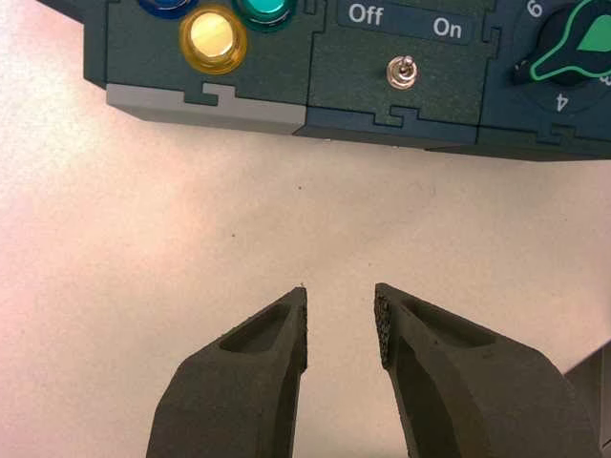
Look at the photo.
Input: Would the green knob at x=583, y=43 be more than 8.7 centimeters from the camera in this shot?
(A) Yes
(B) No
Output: A
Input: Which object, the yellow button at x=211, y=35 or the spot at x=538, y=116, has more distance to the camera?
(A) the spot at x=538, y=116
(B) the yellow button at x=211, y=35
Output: A
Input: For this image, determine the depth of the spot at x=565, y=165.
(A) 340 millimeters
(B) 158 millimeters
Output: A
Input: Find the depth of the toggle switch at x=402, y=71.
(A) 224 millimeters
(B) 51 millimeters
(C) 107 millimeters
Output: A
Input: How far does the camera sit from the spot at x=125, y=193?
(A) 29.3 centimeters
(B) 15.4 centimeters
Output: A
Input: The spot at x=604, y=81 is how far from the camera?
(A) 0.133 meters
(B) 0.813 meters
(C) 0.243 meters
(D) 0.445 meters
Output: C
